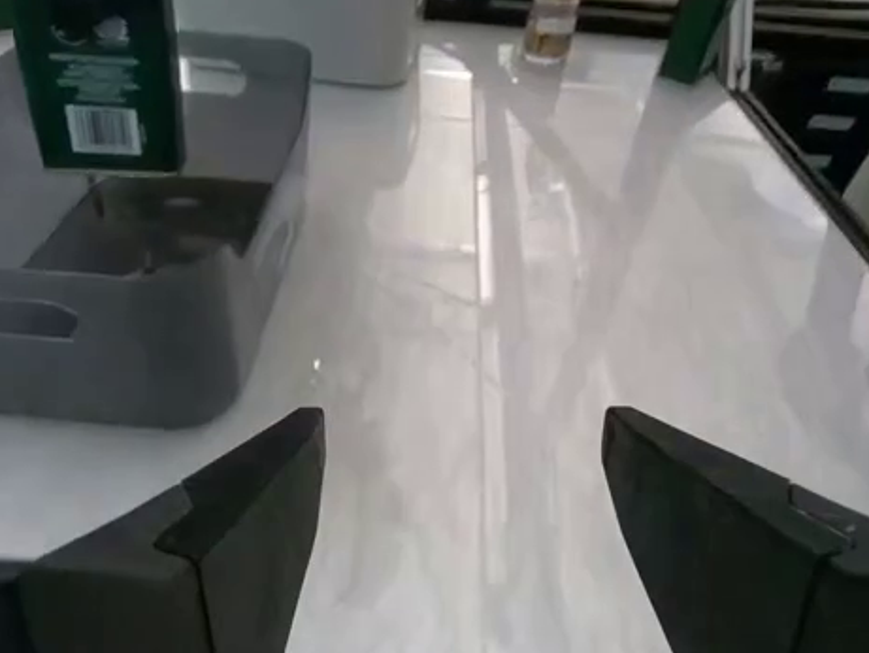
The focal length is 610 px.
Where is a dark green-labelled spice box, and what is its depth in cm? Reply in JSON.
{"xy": [97, 72], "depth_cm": 24.3}
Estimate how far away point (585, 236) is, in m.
0.349
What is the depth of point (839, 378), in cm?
28.1
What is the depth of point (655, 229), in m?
0.361
